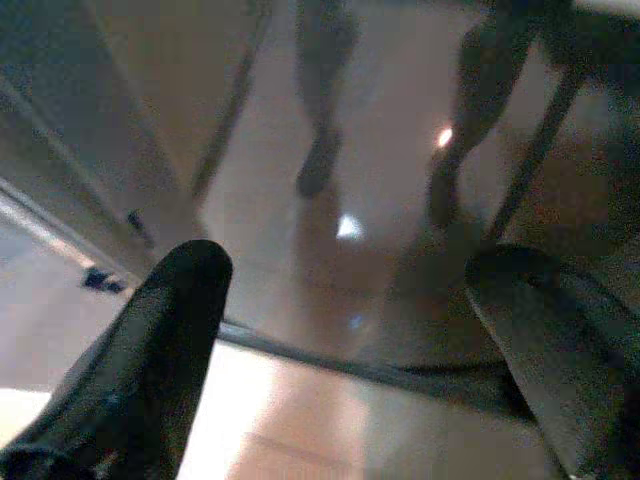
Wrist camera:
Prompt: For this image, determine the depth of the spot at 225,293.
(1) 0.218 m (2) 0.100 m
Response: (2)

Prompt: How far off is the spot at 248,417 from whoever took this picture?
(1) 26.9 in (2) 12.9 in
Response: (1)

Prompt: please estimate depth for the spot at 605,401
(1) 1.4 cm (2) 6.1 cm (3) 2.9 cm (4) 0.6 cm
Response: (2)

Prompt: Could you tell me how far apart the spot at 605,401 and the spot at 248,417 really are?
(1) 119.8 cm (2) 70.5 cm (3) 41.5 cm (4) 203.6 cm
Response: (2)

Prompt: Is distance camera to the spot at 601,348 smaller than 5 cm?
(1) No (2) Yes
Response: (1)

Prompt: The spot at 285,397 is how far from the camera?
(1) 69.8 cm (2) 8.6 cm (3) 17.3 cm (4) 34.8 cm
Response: (1)

